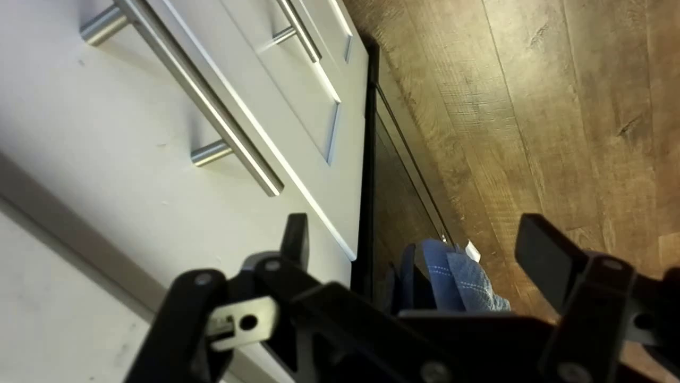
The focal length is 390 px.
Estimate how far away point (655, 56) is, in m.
0.906
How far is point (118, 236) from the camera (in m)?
0.162
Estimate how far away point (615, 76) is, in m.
0.941
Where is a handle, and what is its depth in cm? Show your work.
Pixel: (296, 30)
Endpoints: (276, 43), (305, 26)
Size in pixels = sqrt((305 - 276)^2 + (43 - 26)^2) = 34 px
Actual size ≈ 3.4 cm
Depth = focal length * actual size / size in pixels = 390 * 3.4 / 34 = 39.0 cm
